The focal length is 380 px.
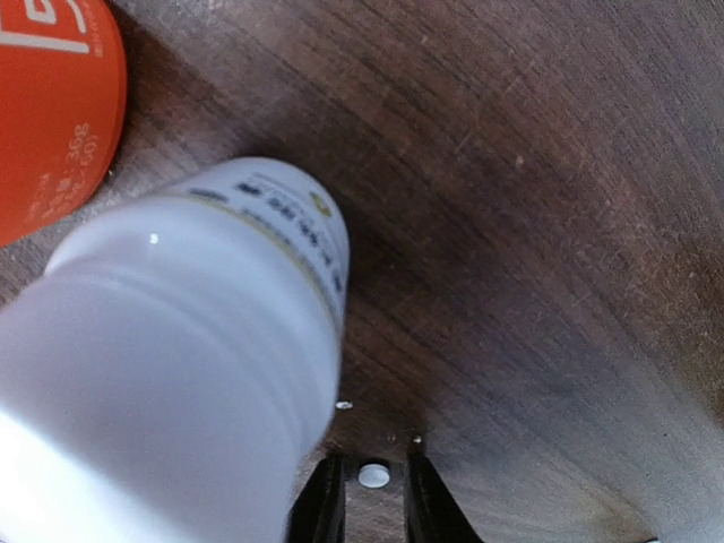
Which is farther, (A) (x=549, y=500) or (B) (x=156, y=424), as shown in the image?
(A) (x=549, y=500)

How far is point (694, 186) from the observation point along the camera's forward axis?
0.208 feet

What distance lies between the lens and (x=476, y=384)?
8.2cm

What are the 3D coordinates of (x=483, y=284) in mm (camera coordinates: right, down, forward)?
(23, 3, 73)

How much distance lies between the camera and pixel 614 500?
106mm

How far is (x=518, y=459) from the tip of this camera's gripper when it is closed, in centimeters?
4.1

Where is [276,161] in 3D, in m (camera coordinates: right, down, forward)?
(-0.015, -0.018, 0.061)

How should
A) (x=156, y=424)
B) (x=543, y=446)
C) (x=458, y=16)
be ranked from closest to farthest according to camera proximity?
1. (x=156, y=424)
2. (x=458, y=16)
3. (x=543, y=446)

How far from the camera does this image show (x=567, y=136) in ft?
0.202

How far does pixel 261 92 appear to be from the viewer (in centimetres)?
6.0

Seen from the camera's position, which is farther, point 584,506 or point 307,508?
point 584,506

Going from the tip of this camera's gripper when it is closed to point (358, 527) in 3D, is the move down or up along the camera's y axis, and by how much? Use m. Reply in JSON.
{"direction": "down", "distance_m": 0.029}

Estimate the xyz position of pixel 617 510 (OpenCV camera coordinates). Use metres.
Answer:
(0.100, 0.097, 0.109)

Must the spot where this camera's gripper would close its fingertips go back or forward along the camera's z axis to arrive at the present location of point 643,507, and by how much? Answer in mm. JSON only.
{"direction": "forward", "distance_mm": 19}

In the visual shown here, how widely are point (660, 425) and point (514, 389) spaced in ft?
0.209

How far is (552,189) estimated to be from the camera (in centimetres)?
6.5

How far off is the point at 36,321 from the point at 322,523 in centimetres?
6.4

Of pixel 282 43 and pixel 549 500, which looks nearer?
pixel 282 43

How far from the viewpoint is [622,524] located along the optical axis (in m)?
0.115

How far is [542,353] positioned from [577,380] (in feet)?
0.050

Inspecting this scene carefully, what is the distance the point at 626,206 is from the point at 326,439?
87 mm

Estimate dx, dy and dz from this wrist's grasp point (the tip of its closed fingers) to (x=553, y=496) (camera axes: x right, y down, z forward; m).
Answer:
(0.060, 0.020, 0.009)

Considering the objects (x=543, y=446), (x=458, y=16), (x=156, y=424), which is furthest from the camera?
(x=543, y=446)

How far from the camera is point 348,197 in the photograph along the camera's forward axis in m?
0.067

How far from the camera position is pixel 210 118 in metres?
0.061
